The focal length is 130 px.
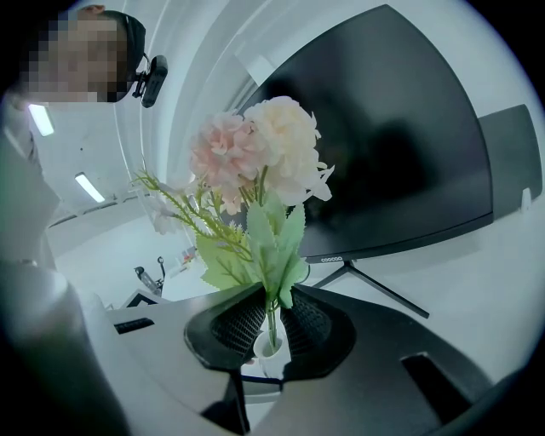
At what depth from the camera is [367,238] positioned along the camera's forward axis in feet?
0.604

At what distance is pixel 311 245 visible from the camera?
25.8cm

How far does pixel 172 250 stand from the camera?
2708 mm

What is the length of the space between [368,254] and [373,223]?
6.0cm

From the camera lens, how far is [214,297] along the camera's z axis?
0.070m

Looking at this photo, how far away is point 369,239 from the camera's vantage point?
183 mm

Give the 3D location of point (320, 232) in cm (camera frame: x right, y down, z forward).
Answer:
(9.0, 3.1, 23.4)

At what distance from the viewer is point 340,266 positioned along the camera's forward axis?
1.089ft

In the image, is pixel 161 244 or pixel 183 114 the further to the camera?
pixel 161 244

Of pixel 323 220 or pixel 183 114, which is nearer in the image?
pixel 323 220

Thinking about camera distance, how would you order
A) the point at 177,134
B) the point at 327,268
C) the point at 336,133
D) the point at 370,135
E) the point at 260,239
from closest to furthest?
the point at 260,239 → the point at 370,135 → the point at 336,133 → the point at 327,268 → the point at 177,134

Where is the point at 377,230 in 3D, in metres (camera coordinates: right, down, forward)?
(0.165, 0.021, 0.169)

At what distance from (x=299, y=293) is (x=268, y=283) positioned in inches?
1.01

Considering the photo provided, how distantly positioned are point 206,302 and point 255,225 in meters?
0.060

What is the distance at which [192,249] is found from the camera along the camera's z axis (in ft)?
4.950

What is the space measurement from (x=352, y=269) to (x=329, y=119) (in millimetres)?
319

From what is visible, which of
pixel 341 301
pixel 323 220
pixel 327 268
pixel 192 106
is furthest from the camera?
pixel 192 106

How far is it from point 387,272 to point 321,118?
33.6 centimetres

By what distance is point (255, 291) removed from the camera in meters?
0.082

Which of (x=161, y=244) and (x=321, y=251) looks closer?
(x=321, y=251)

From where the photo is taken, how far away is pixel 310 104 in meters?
0.151

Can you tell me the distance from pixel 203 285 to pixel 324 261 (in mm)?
792

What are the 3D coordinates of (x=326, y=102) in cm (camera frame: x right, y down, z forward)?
(7.5, -16.1, 13.8)
